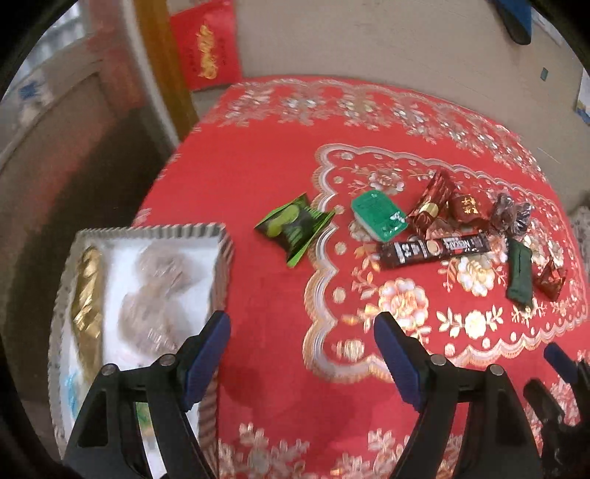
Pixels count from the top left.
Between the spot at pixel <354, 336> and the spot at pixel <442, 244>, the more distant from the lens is the spot at pixel <442, 244>.
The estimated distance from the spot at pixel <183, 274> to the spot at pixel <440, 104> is 611 mm.
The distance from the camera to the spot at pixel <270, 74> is 427 mm.
